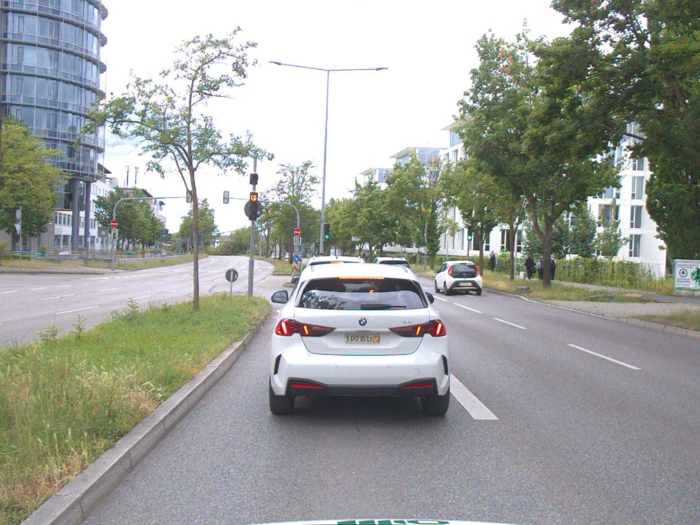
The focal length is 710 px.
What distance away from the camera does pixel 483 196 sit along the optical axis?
3820 centimetres

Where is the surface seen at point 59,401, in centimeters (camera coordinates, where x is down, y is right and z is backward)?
(106, -232, -566)

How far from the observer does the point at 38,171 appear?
162 ft

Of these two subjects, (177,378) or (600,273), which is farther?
(600,273)

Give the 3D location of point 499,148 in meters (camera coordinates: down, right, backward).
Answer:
(-4.94, 6.78, -31.86)

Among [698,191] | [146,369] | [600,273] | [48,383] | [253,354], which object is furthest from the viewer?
[600,273]

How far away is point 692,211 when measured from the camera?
30.6 metres

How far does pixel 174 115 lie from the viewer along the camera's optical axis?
1549cm

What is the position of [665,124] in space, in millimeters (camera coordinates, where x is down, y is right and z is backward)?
(-3596, 8581, -19140)

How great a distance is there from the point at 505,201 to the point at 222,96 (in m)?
23.9

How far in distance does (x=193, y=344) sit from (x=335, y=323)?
4.71 meters

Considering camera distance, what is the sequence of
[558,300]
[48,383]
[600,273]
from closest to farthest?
1. [48,383]
2. [558,300]
3. [600,273]

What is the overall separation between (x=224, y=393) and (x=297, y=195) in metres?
58.0

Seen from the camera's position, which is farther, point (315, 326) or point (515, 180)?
point (515, 180)

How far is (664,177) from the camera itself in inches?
1272

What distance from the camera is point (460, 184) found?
1505 inches

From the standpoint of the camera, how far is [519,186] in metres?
34.5

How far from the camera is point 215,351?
1000cm

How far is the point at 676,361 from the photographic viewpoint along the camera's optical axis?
1116cm

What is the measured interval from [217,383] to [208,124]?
8294 mm

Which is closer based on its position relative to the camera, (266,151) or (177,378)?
(177,378)

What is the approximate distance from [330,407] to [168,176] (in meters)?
11.9

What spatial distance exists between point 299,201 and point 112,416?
59780 millimetres
